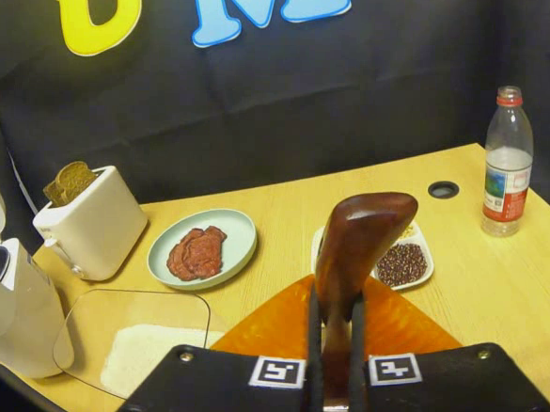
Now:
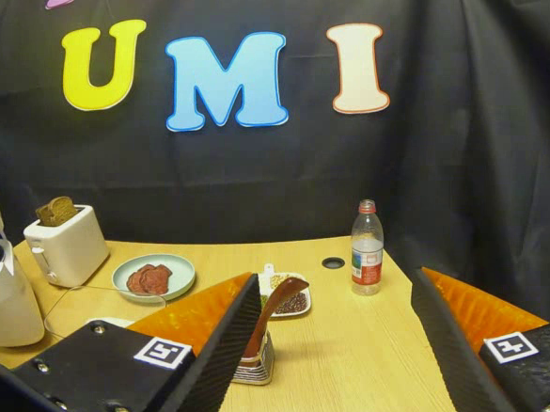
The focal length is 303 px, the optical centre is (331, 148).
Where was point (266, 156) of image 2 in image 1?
[332, 60]
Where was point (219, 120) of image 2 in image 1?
[260, 21]
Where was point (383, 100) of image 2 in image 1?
out of view
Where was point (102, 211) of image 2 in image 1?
[132, 169]
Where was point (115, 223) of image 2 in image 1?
[151, 180]
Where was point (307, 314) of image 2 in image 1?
[431, 280]
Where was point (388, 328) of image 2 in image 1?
[549, 285]
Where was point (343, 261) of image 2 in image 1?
[458, 186]
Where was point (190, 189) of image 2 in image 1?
[238, 118]
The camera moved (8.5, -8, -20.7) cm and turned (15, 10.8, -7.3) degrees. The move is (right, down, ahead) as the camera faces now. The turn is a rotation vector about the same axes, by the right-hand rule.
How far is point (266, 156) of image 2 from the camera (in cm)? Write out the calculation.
In image 1: (332, 60)
Lens distortion: too large to triangulate
Depth: about 87.7 cm
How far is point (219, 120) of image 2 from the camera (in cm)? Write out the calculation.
In image 1: (260, 21)
Lens distortion: too large to triangulate
Depth: about 83.4 cm
